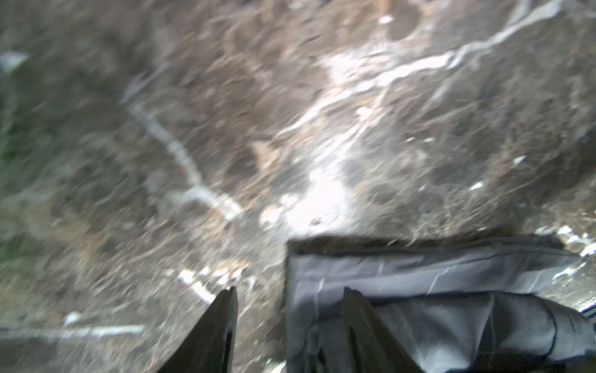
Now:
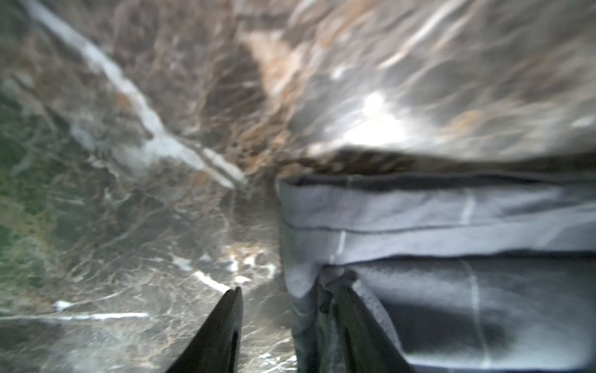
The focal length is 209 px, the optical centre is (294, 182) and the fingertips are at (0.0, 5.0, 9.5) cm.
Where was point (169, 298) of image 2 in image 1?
[166, 310]
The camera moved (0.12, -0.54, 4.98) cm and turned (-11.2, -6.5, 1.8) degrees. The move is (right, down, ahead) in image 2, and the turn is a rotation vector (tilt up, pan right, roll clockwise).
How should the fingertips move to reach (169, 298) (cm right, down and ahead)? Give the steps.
In image 1: (166, 310)
Lens distortion: small
With the camera's turn undone = (166, 310) rotated by (11.2, 6.5, -1.8) degrees = (209, 257)
Disparity in y = 257 - 298 = -41 px
Pixels from centre = 257 - 182 = 75 px
Depth = (focal length * move down - pixels from centre * move ahead) / disparity = (209 * (-0.54) - 75 * 4.98) / (-41) = (-112.86 - 373.5) / (-41) = -486.36 / (-41) = 11.9 cm
Right of the camera ~ -7.1 cm
Down from the camera ~ 6.2 cm
Offset = (right, down, depth) - fingertips = (-7.1, 6.2, 11.9) - (0.0, 5.0, 9.5) = (-7.1, 1.2, 2.4) cm
Between the fingers? no
